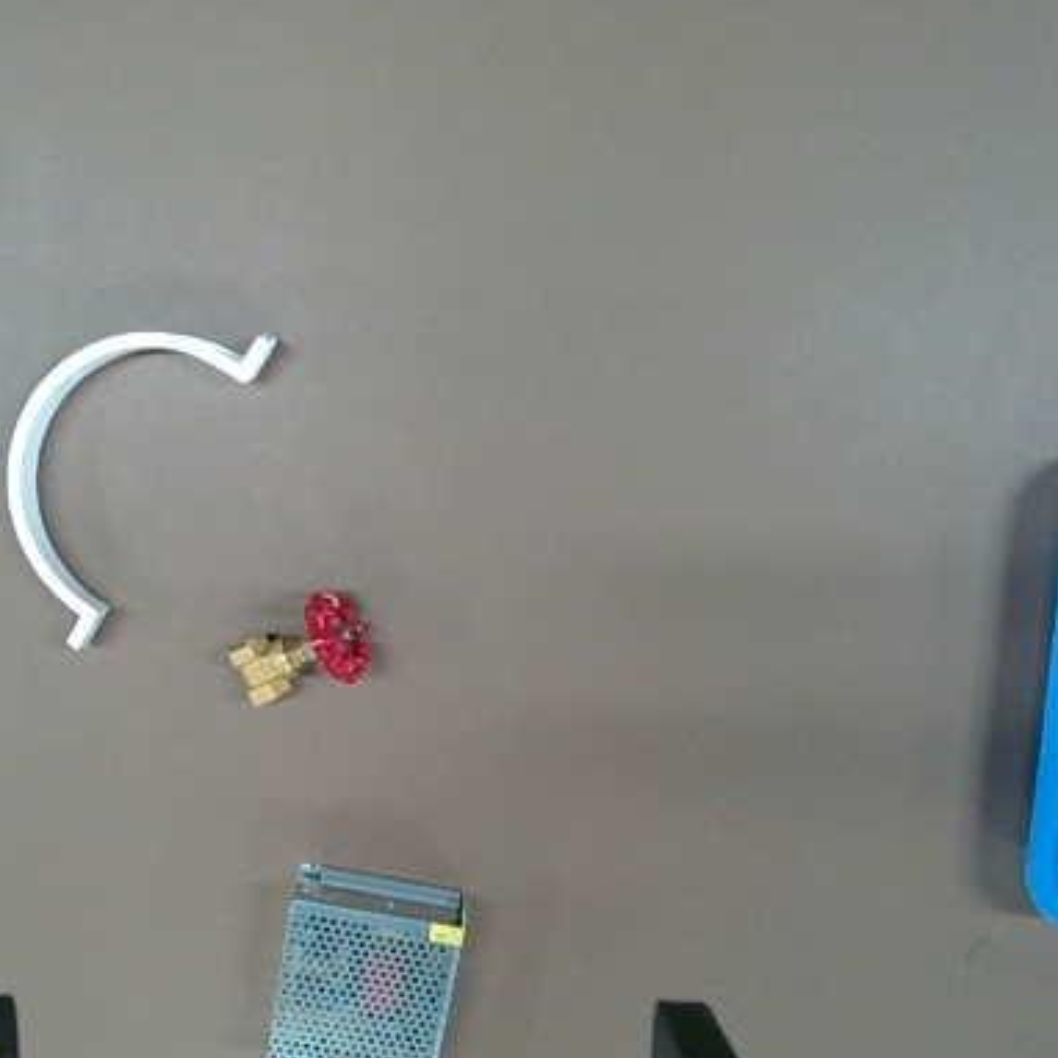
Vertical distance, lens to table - 23 inches
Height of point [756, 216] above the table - 0 inches
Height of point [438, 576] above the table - 0 inches
